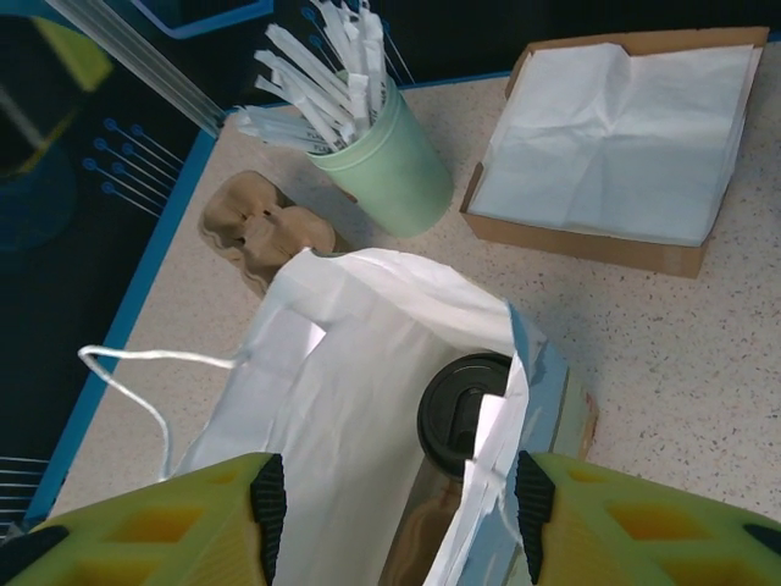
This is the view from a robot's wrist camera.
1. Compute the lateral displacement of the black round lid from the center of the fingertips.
3.5 centimetres right
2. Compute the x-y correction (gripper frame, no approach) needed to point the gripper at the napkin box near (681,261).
22.7 centimetres right, 6.9 centimetres down
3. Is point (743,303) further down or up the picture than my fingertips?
up
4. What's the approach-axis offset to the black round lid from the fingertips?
18.5 centimetres
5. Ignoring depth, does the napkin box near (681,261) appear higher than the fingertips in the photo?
yes
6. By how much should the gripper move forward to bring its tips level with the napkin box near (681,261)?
28.4 centimetres
